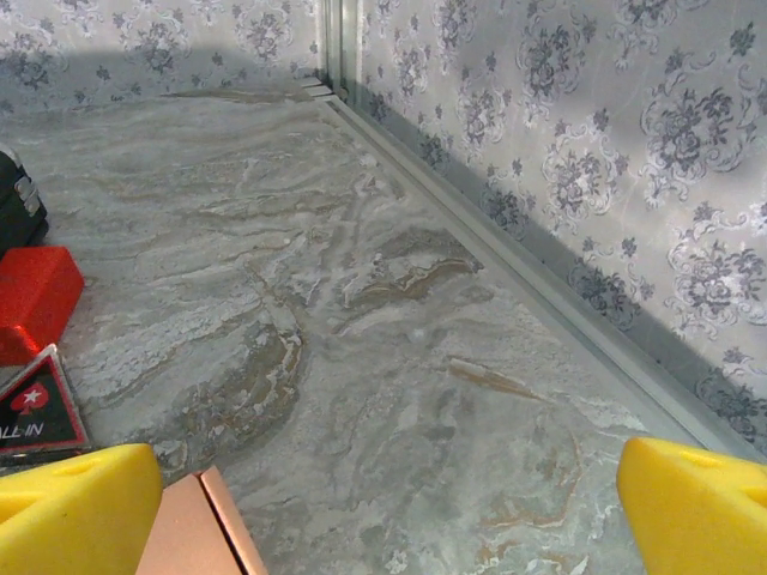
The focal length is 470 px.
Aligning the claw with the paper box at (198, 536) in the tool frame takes 60 mm to the left and 61 mm down.
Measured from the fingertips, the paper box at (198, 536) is 90 mm away.
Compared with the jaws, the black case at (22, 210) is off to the left.
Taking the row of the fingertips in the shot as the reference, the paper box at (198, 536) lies below it.
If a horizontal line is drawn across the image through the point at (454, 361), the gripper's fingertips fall below it.
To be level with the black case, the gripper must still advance 198 mm.
